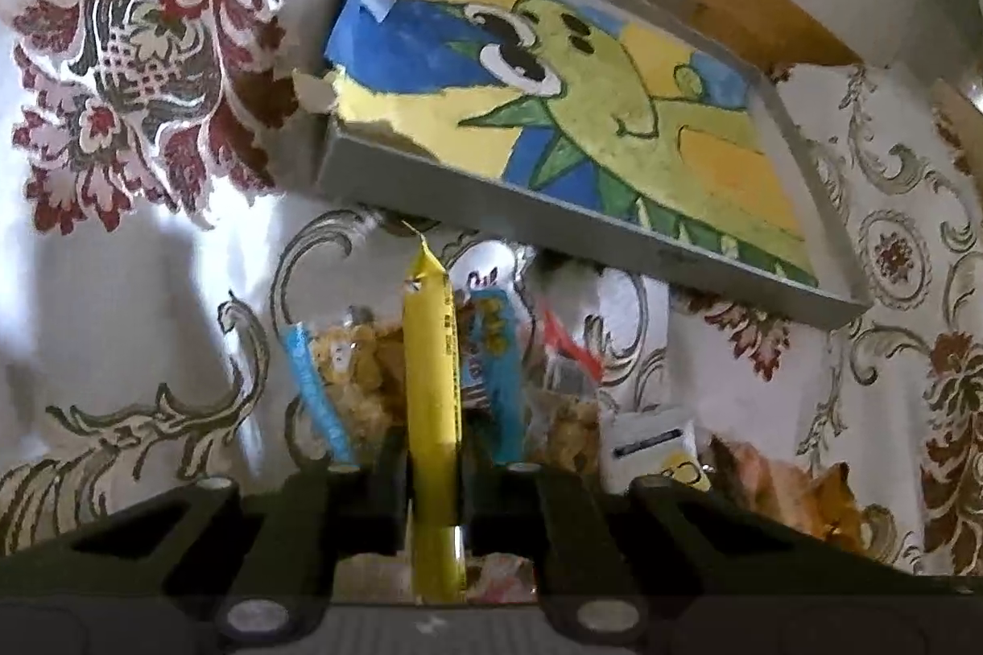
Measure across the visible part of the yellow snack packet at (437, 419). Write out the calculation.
Physical span ≈ 1.2 cm
Edge pixels: (406, 421), (460, 419)
Apparent span = √((460 − 406)² + (421 − 419)²) = 54 px
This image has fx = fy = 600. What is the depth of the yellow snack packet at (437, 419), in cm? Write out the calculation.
Distance = focal length × physical span ÷ apparent span = 600 × 1.2 ÷ 54 = 13.3 cm
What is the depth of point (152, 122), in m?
0.20
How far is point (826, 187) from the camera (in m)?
0.37
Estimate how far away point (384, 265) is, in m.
0.26
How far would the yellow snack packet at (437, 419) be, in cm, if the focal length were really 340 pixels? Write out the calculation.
Distance = focal length × physical span ÷ apparent span = 340 × 1.2 ÷ 54 = 7.6 cm
